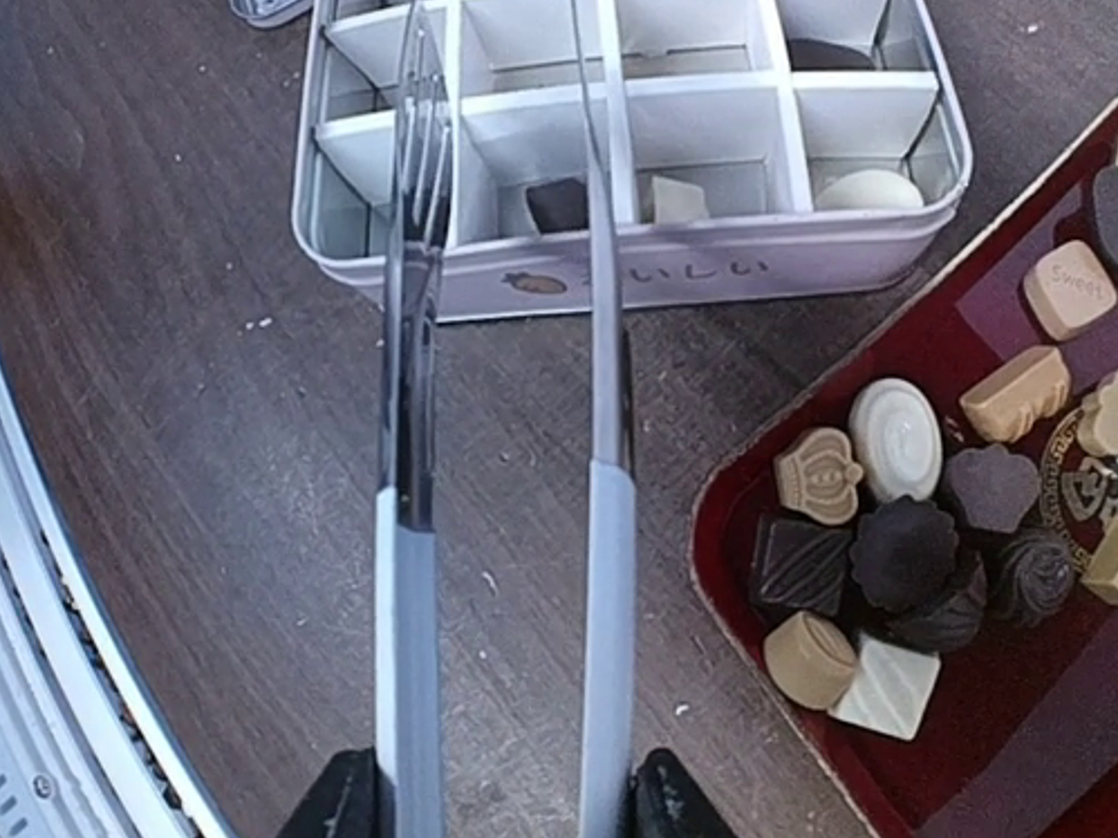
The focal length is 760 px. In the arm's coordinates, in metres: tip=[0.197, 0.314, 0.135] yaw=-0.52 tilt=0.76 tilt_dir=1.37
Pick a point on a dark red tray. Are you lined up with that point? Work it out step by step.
Dark red tray: at (1051, 747)
Going straight down, the gripper lands at: (503, 785)
Offset right in the image ≈ 0.130 m
Offset up in the image ≈ -0.032 m (measured in the arm's xy plane; from this camera angle, the point appears above the landing spot)
Image right, in the arm's axes = (cos(yaw), sin(yaw)) = (cos(-0.52), sin(-0.52)) = (0.868, -0.497)
Image up, in the arm's axes = (-sin(yaw), cos(yaw)) = (0.497, 0.868)
Move = offset right · image right + offset up · image up = 0.130 · (0.868, -0.497) + (-0.032) · (0.497, 0.868) = (0.097, -0.092) m
Goal = tip + move = (0.197, 0.314) + (0.097, -0.092) = (0.294, 0.222) m
Length of the move = √(0.097² + (-0.092)²) = 0.134 m
Lined up (within 0.02 m)? 0.134 ≥ 0.02, so no
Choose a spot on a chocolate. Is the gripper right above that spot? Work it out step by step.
Chocolate: at (901, 552)
Going straight down, the gripper lands at: (503, 785)
Offset right in the image ≈ 0.077 m
Offset up in the image ≈ 0.032 m
Image right, in the arm's axes = (cos(yaw), sin(yaw)) = (cos(-0.52), sin(-0.52)) = (0.868, -0.497)
Image up, in the arm's axes = (-sin(yaw), cos(yaw)) = (0.497, 0.868)
Move = offset right · image right + offset up · image up = 0.077 · (0.868, -0.497) + 0.032 · (0.497, 0.868) = (0.083, -0.010) m
Goal = tip + move = (0.197, 0.314) + (0.083, -0.010) = (0.280, 0.304) m
Length of the move = √(0.083² + (-0.010)²) = 0.084 m
Lined up (within 0.02 m)? 0.084 ≥ 0.02, so no
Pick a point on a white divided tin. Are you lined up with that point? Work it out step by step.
White divided tin: at (693, 1)
Going straight down, the gripper lands at: (503, 785)
Offset right in the image ≈ 0.041 m
Offset up in the image ≈ 0.195 m
Image right, in the arm's axes = (cos(yaw), sin(yaw)) = (cos(-0.52), sin(-0.52)) = (0.868, -0.497)
Image up, in the arm's axes = (-sin(yaw), cos(yaw)) = (0.497, 0.868)
Move = offset right · image right + offset up · image up = 0.041 · (0.868, -0.497) + 0.195 · (0.497, 0.868) = (0.133, 0.149) m
Goal = tip + move = (0.197, 0.314) + (0.133, 0.149) = (0.330, 0.463) m
Length of the move = √(0.133² + 0.149²) = 0.200 m
Lined up (within 0.02 m)? 0.200 ≥ 0.02, so no
